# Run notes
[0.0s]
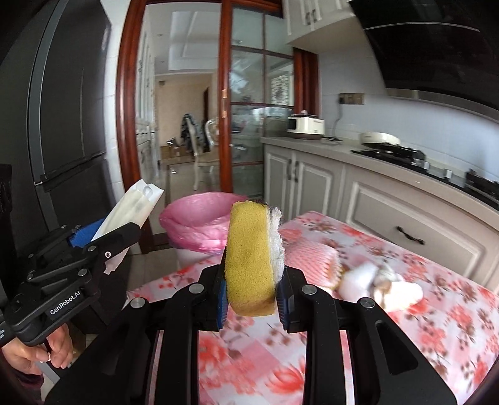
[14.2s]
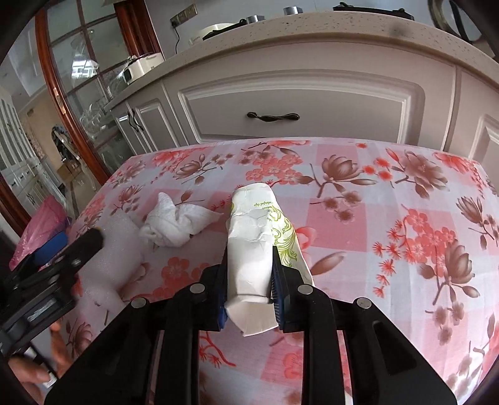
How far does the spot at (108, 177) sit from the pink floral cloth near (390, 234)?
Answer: Roughly 154.2cm
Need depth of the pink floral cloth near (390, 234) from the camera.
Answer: Roughly 13.7cm
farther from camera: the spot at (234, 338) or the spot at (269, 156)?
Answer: The spot at (269, 156)
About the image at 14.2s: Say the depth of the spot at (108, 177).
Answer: Roughly 111.3cm
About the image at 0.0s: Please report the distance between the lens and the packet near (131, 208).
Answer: Roughly 14.4cm
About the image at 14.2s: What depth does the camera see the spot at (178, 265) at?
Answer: Roughly 16.9cm
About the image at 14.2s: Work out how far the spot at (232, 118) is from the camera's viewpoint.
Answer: Roughly 46.1cm
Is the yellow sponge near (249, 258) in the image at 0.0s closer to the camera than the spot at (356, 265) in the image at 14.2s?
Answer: Yes
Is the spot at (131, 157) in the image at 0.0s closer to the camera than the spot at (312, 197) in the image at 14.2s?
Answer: No
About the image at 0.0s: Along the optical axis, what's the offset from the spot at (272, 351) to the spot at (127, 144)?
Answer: Roughly 85.2cm
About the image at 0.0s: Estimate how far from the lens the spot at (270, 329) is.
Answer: Roughly 26.5cm
